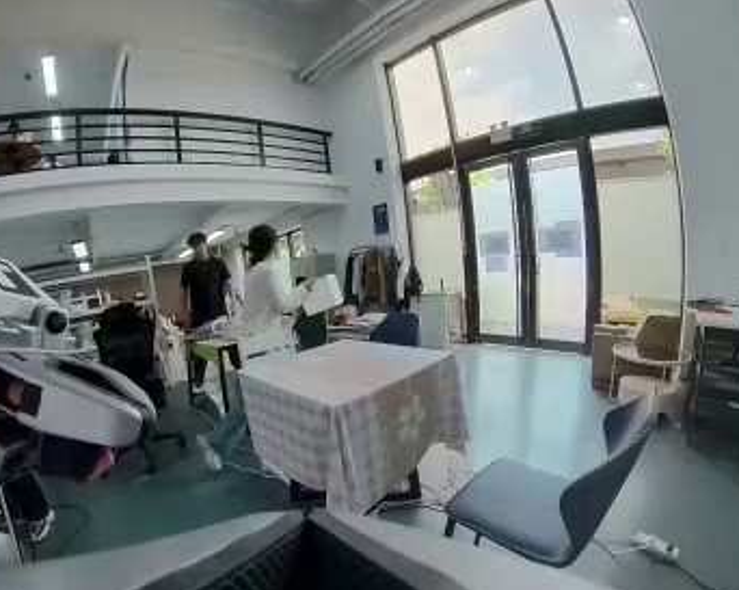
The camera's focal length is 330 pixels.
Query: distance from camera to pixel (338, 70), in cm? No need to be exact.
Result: About 562cm
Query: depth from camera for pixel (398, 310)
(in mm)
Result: About 4818mm
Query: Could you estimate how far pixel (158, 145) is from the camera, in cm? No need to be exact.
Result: About 380cm
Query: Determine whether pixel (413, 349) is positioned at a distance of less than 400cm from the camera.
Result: Yes
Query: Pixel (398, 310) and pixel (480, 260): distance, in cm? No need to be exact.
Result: About 135cm
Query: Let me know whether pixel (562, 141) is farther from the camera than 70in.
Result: Yes
